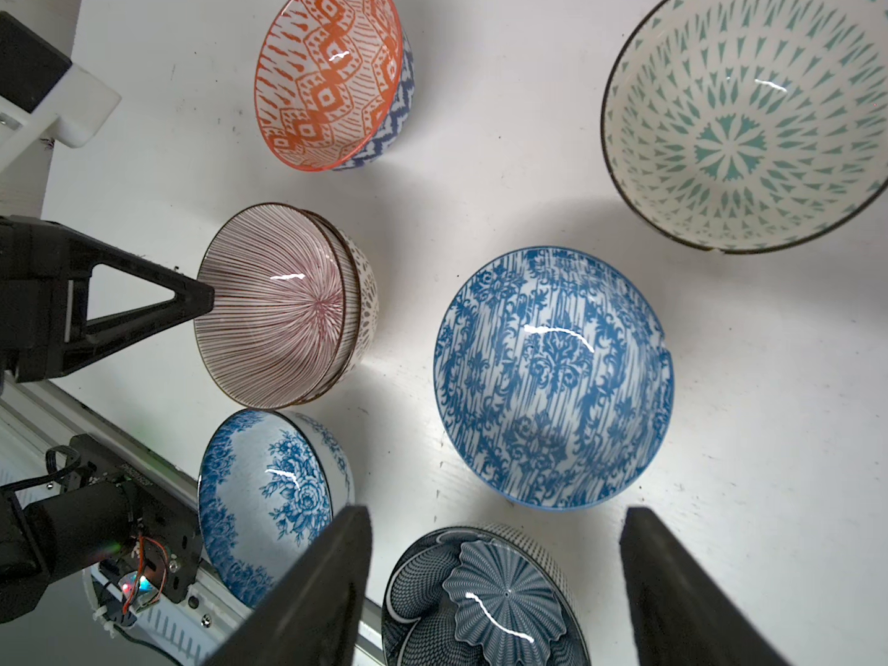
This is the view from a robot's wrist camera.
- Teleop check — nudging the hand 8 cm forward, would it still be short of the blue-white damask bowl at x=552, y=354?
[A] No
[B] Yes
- [B]
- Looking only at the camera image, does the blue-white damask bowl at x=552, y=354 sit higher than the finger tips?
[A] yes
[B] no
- [A]
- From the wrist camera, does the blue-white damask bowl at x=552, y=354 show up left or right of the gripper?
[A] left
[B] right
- [B]
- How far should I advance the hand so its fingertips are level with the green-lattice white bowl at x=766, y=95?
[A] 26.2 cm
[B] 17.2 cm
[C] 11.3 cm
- [B]
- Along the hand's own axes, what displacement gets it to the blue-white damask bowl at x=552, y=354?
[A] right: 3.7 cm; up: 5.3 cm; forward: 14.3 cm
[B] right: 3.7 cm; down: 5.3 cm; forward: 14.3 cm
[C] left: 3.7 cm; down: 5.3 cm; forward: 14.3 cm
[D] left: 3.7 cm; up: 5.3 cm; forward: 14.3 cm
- [B]
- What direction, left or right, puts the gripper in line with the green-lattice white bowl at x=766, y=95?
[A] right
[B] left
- [A]
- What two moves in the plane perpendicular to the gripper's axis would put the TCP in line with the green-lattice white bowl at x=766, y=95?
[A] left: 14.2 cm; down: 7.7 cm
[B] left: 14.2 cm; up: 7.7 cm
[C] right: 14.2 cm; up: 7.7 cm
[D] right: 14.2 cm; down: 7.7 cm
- [C]
